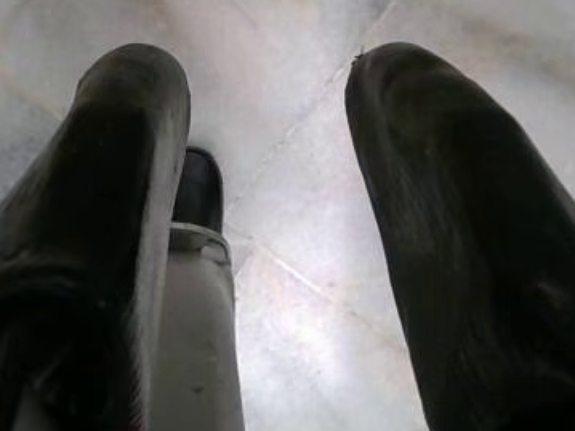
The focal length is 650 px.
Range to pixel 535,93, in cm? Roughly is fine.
68
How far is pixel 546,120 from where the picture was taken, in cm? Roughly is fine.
68
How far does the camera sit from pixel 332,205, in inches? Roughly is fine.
26
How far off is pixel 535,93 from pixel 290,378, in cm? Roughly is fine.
39
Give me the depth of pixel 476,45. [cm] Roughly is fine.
65
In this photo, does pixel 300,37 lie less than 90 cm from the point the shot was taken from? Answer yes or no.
Yes
